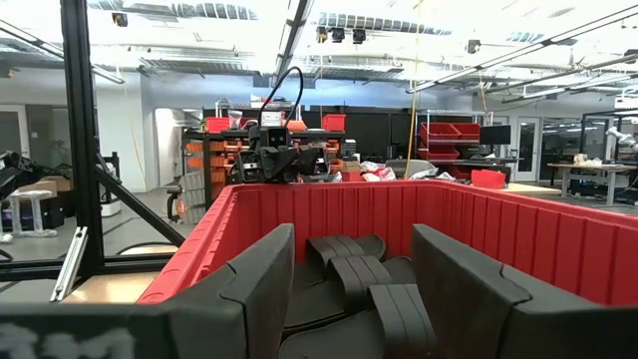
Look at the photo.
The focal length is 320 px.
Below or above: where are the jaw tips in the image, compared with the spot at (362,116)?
The jaw tips appear below the spot at (362,116) in the image.
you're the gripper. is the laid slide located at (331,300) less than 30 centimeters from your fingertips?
no
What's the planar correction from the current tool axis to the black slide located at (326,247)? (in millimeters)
The sideways and vertical offset from the gripper's axis to the black slide located at (326,247) is 1 millimeter to the left and 240 millimeters down.
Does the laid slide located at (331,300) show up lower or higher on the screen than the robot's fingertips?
The laid slide located at (331,300) is lower in the photo.
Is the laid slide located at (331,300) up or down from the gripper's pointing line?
For pointing at the laid slide located at (331,300), the required vertical shift in the gripper's frame is down.
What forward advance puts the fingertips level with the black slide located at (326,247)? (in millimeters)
The black slide located at (326,247) is 372 millimeters ahead.
